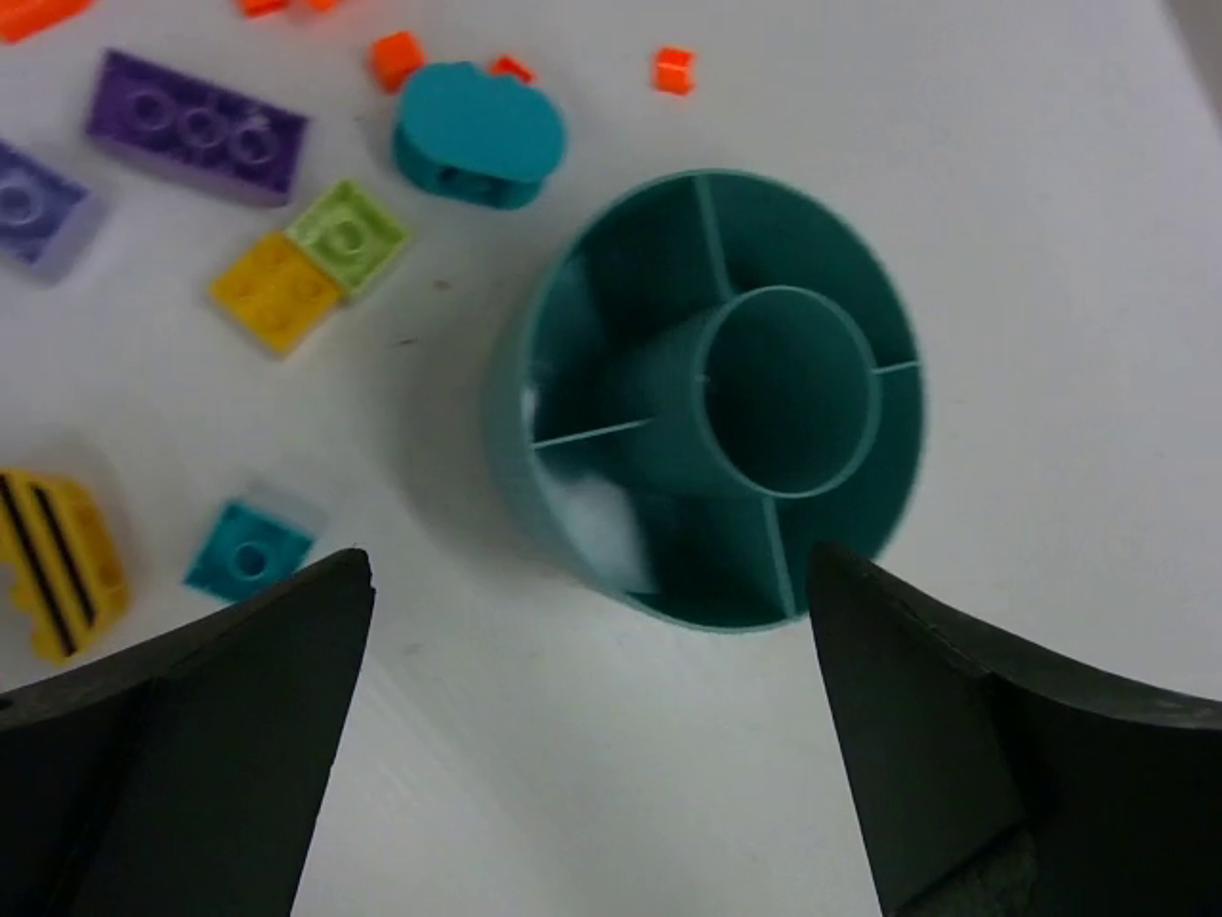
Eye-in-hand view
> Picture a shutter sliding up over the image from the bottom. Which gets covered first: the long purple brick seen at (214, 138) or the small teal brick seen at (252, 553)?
the small teal brick
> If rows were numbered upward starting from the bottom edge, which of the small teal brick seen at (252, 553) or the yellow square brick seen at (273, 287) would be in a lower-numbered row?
the small teal brick
